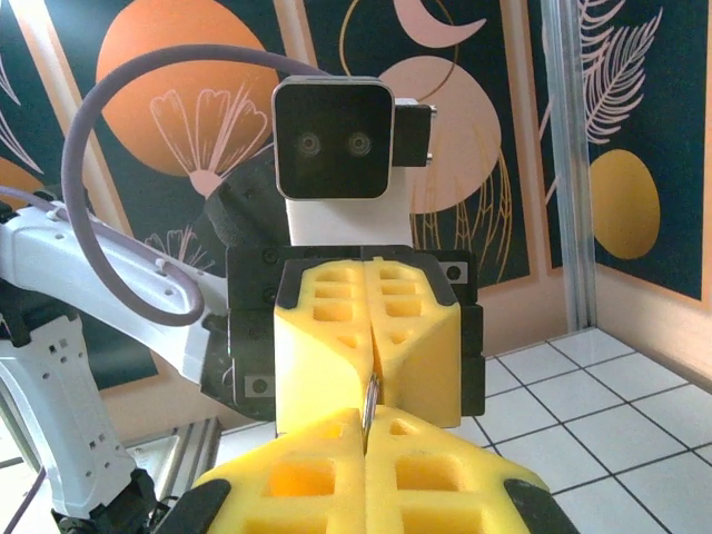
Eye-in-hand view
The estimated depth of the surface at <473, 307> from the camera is 0.177 meters.
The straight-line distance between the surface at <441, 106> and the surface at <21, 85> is 0.626 meters.
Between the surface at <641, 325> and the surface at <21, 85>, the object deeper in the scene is the surface at <641, 325>.
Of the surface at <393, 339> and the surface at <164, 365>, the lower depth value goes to the surface at <393, 339>.
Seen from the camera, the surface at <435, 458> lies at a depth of 0.070 meters.
